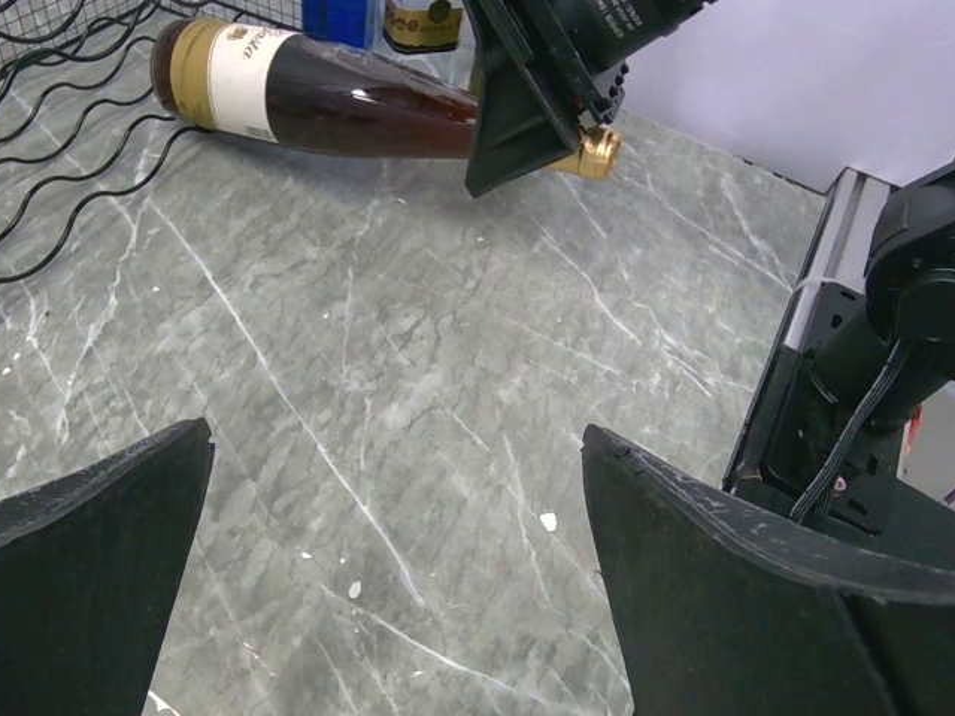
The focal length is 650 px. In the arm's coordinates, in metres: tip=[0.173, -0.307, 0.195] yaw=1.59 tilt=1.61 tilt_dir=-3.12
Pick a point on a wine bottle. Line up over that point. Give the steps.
Wine bottle: pixel (279, 88)
Going straight down, the gripper lands at: (352, 666)
Error right in the image: about -0.076 m
Error up in the image: about 0.318 m
Image right, in the arm's axes = (cos(yaw), sin(yaw)) = (cos(1.59), sin(1.59)) = (-0.019, 1.000)
Image up, in the arm's axes = (-sin(yaw), cos(yaw)) = (-1.000, -0.019)
Move = error right * image right + error up * image up = -0.076 * (-0.019, 1.000) + 0.318 * (-1.000, -0.019) = (-0.317, -0.082) m
Target = tip + move = (0.173, -0.307) + (-0.317, -0.082) = (-0.144, -0.389) m
Length of the move = sqrt((-0.317)^2 + (-0.082)^2) = 0.327 m
Lined up before moving (within 0.02 m)? 0.327 >= 0.02, so no
